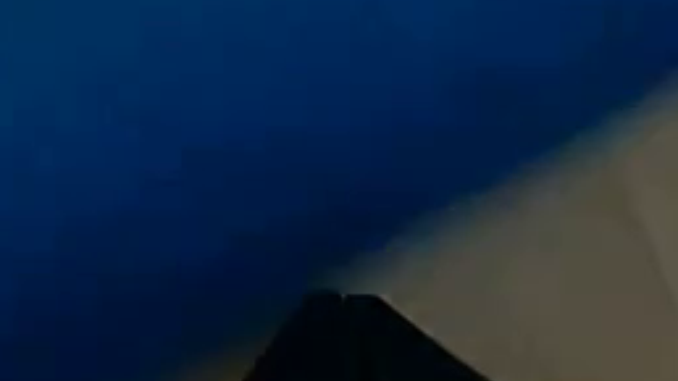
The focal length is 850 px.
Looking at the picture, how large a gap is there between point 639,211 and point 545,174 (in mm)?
15

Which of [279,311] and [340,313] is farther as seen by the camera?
[279,311]

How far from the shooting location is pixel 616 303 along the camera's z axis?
125 mm

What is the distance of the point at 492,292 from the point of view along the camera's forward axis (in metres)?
0.123

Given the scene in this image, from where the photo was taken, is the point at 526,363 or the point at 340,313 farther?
the point at 526,363

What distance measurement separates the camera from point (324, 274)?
0.399 feet

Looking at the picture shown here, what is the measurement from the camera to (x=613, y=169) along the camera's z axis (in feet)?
0.420

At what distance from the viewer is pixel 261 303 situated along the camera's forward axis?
12.0 centimetres

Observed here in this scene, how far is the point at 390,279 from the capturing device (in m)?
0.122

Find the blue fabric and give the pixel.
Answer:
[161,48]

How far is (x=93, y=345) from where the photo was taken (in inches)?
4.54

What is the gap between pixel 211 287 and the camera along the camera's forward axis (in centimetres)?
11.9

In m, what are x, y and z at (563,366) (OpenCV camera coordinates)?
(0.031, 0.025, 0.122)

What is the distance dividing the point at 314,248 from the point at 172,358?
2.5cm

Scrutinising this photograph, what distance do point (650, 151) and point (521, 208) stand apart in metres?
0.022

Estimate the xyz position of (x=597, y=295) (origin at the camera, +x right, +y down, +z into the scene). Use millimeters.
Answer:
(37, 15, 125)

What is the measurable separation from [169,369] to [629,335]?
65mm
